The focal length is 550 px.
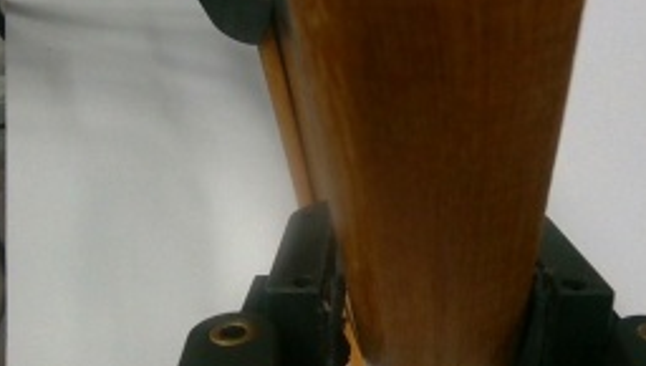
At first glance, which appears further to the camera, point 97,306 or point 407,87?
point 97,306

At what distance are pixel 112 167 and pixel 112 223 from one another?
34 mm

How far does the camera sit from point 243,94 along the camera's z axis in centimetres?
29.8

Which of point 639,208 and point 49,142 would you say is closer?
point 639,208

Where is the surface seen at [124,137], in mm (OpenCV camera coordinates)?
(-99, -22, 285)

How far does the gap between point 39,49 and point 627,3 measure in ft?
1.15

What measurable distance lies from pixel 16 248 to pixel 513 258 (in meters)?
0.24

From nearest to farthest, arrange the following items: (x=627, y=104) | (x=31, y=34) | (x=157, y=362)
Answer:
(x=157, y=362)
(x=627, y=104)
(x=31, y=34)

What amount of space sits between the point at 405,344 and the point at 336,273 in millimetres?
18

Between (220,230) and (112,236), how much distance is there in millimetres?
48

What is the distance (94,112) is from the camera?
30.0 cm

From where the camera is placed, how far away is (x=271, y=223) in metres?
0.24

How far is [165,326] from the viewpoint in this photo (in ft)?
0.70

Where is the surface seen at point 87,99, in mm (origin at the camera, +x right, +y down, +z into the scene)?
(-126, -44, 307)

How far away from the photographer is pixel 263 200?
0.822ft

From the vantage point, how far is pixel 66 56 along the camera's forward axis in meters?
0.33

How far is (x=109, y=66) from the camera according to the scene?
1.060ft

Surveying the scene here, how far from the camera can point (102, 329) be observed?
217mm

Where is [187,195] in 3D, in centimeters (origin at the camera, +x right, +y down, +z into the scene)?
(-6.1, 0.6, 25.7)

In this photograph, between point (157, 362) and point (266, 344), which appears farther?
point (157, 362)

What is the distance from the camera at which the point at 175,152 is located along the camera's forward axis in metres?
0.28

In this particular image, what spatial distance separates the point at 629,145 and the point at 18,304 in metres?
0.28

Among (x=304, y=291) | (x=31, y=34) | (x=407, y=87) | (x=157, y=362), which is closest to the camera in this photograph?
(x=407, y=87)
